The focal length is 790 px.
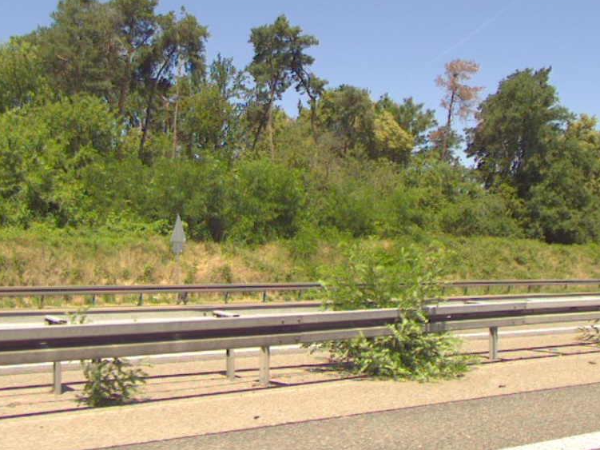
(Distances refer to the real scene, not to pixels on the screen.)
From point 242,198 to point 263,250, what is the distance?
4.19 metres

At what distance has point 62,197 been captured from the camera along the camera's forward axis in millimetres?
35719

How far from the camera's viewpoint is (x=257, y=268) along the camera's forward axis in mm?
36172

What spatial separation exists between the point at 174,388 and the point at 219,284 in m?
26.7

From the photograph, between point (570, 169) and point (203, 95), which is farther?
point (570, 169)

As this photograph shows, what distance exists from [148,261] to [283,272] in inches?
283

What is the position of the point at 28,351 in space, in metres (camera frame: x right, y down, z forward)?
(-2.24, 1.00, 6.24)

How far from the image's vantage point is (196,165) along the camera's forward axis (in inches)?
1532

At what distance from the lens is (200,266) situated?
34.1 m

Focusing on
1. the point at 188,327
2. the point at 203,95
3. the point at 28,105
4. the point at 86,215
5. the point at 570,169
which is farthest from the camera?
the point at 570,169

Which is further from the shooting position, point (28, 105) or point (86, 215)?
point (28, 105)

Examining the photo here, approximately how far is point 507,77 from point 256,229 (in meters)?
48.4

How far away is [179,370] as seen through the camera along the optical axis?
860 cm

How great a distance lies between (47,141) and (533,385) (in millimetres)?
30042

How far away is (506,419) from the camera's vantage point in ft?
22.0

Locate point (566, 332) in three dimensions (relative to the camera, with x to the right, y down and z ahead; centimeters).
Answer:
(426, 170, 1355)

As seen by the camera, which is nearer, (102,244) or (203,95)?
(102,244)

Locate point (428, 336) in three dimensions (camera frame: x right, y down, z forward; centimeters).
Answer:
(144, 122, 930)

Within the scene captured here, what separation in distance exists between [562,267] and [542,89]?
98.1ft

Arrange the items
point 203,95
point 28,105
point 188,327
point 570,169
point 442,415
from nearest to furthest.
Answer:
point 442,415
point 188,327
point 28,105
point 203,95
point 570,169

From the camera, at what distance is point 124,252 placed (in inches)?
1303

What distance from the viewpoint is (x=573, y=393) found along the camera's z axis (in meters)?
7.96

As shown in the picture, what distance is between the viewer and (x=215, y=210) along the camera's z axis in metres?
38.0
